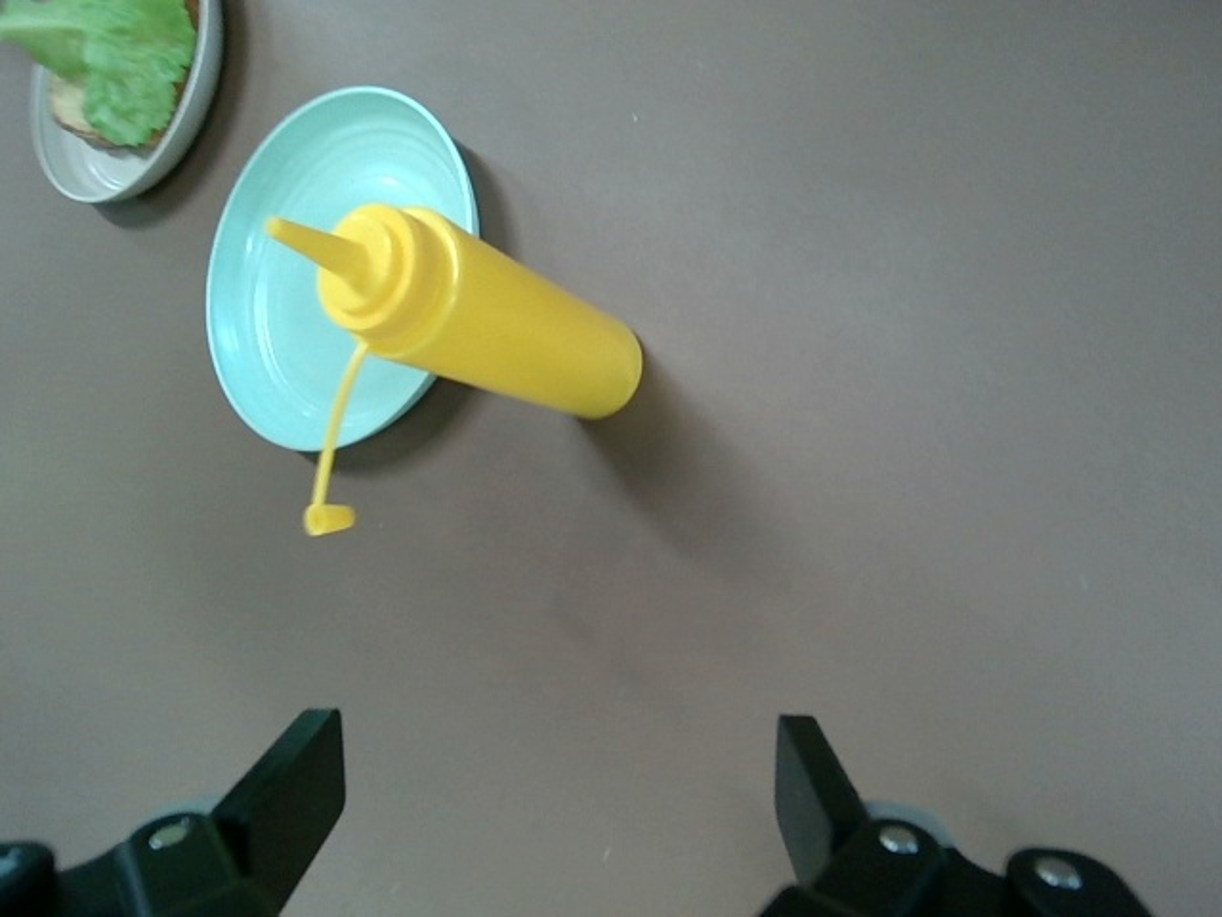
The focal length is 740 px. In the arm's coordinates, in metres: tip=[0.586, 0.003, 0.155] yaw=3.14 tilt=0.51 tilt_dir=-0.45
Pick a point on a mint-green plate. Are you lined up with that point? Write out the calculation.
Mint-green plate: at (363, 144)
Going straight down, the gripper lands at: (755, 638)
Offset right in the picture ≈ -0.213 m
Offset up in the picture ≈ 0.265 m
Picture right, in the arm's axes = (cos(yaw), sin(yaw)) = (cos(3.14), sin(3.14)) = (-1.000, 0.002)
Picture up, in the arm's axes = (-sin(yaw), cos(yaw)) = (-0.002, -1.000)
Move = offset right * picture right + offset up * picture up = -0.213 * (-1.000, 0.002) + 0.265 * (-0.002, -1.000) = (0.212, -0.265) m
Goal = tip + move = (0.586, 0.003) + (0.212, -0.265) = (0.798, -0.262) m
Distance to move = sqrt(0.212^2 + (-0.265)^2) = 0.339 m
Lined up (within 0.02 m)? 0.339 >= 0.02, so no
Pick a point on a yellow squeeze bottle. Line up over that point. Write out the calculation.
Yellow squeeze bottle: at (430, 300)
Going straight down, the gripper lands at: (755, 638)
Offset right in the picture ≈ -0.053 m
Offset up in the picture ≈ 0.111 m
Picture right, in the arm's axes = (cos(yaw), sin(yaw)) = (cos(3.14), sin(3.14)) = (-1.000, 0.002)
Picture up, in the arm's axes = (-sin(yaw), cos(yaw)) = (-0.002, -1.000)
Move = offset right * picture right + offset up * picture up = -0.053 * (-1.000, 0.002) + 0.111 * (-0.002, -1.000) = (0.053, -0.111) m
Goal = tip + move = (0.586, 0.003) + (0.053, -0.111) = (0.639, -0.108) m
Distance to move = sqrt(0.053^2 + (-0.111)^2) = 0.123 m
Already lined up (within 0.02 m)? 0.123 >= 0.02, so no
